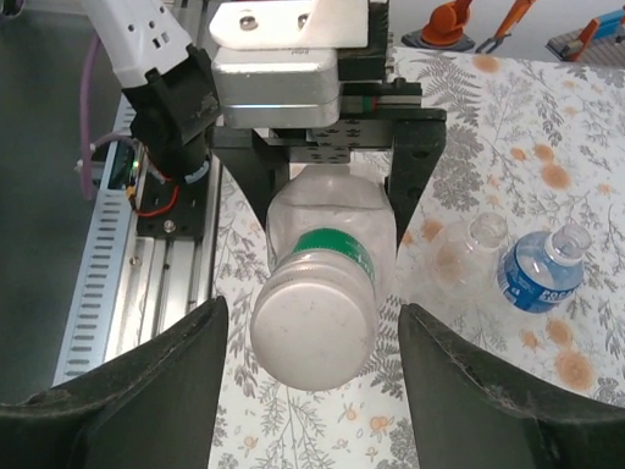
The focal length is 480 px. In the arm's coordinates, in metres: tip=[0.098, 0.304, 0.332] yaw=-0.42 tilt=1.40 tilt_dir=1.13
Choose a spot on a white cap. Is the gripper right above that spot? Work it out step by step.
White cap: at (314, 319)
Where the gripper would land: (312, 312)
Gap right in the picture: about 0.000 m
Gap up in the picture: about -0.002 m
Picture right, in the arm's axes = (cos(yaw), sin(yaw)) = (cos(-0.42), sin(-0.42)) = (0.913, -0.408)
Picture up, in the arm's axes = (-sin(yaw), cos(yaw)) = (0.408, 0.913)
Move = gap right * picture right + gap up * picture up = 0.000 * (0.913, -0.408) + (-0.002) * (0.408, 0.913) = (-0.001, -0.002) m
Target = tip + move = (0.098, 0.304) + (-0.001, -0.002) = (0.097, 0.302) m
Distance to move = sqrt((-0.001)^2 + (-0.002)^2) = 0.002 m
Lined up (within 0.02 m)? 0.002 < 0.02, so yes
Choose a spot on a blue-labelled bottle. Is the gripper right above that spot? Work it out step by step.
Blue-labelled bottle: at (542, 270)
Where the gripper would land: (312, 312)
Gap right in the picture: about 0.221 m
Gap up in the picture: about 0.136 m
Picture right, in the arm's axes = (cos(yaw), sin(yaw)) = (cos(-0.42), sin(-0.42)) = (0.913, -0.408)
Picture up, in the arm's axes = (-sin(yaw), cos(yaw)) = (0.408, 0.913)
Move = gap right * picture right + gap up * picture up = 0.221 * (0.913, -0.408) + 0.136 * (0.408, 0.913) = (0.257, 0.034) m
Target = tip + move = (0.098, 0.304) + (0.257, 0.034) = (0.355, 0.338) m
Distance to move = sqrt(0.257^2 + 0.034^2) = 0.259 m
Lined up (within 0.02 m)? 0.259 >= 0.02, so no
